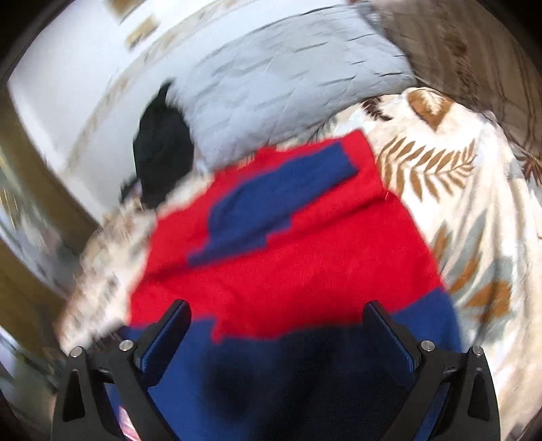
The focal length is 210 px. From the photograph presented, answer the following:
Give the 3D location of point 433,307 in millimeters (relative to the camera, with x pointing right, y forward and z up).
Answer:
(100, 98, -43)

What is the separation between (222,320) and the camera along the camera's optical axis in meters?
0.183

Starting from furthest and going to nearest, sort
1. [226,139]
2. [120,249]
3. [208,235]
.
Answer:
[120,249]
[226,139]
[208,235]

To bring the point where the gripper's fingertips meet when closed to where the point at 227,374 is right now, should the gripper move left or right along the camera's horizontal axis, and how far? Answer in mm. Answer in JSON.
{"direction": "left", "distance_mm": 40}

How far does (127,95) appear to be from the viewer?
60.4 cm

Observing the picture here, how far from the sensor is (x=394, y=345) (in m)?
0.068

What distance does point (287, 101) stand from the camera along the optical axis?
1.127ft

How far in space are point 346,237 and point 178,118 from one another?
1.984ft

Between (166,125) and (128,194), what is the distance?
1.422ft

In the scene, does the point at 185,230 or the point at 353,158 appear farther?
the point at 185,230

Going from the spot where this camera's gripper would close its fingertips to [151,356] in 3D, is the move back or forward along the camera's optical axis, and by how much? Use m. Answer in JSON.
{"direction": "back", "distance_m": 0.068}

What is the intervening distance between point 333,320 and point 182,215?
332 millimetres

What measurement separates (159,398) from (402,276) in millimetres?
253

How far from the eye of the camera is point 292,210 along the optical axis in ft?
0.744

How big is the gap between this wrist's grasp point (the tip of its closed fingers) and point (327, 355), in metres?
0.053

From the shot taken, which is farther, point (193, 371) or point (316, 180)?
point (316, 180)

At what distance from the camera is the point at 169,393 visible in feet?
0.471

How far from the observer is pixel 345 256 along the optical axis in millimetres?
169

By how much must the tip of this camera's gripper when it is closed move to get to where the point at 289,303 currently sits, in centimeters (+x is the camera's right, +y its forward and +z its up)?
(1.1, 3.5, -1.6)

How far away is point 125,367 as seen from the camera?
0.048m

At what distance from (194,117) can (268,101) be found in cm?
18.3

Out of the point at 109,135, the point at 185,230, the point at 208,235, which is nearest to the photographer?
the point at 208,235

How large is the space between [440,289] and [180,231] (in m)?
0.347

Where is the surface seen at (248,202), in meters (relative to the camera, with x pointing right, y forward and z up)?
(-0.034, 0.270, 0.049)

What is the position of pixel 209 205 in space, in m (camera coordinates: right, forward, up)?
(-0.106, 0.323, 0.055)

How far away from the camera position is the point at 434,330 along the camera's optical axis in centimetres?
9.0
